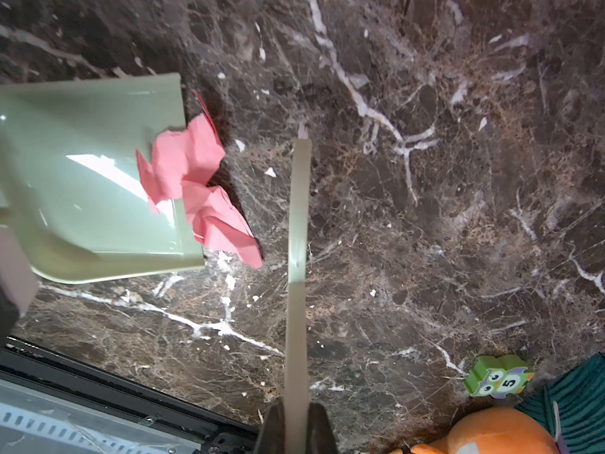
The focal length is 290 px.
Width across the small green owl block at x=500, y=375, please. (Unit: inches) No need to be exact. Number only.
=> 3
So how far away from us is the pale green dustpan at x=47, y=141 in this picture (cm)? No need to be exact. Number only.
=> 19
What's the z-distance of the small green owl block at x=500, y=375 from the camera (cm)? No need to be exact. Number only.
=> 34
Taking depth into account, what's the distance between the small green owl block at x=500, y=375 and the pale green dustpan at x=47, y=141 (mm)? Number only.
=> 476
